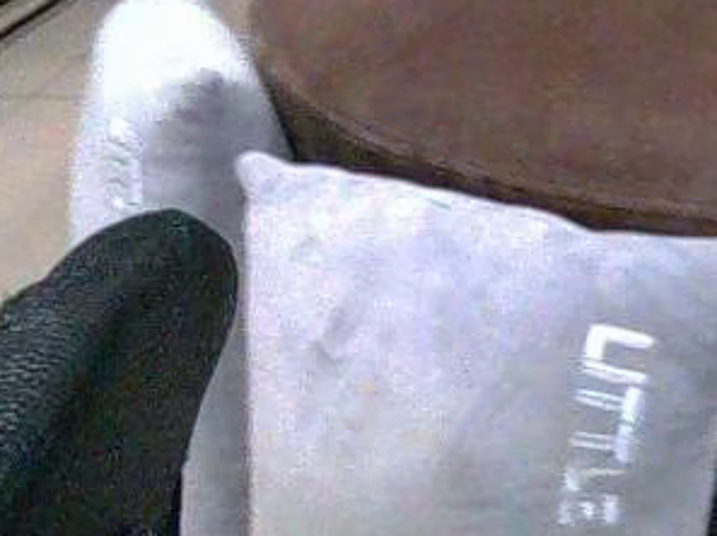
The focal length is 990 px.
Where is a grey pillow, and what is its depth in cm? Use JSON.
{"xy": [500, 462], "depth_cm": 39.3}
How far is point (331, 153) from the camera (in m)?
0.569
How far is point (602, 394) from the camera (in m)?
0.382
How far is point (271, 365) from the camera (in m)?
0.475
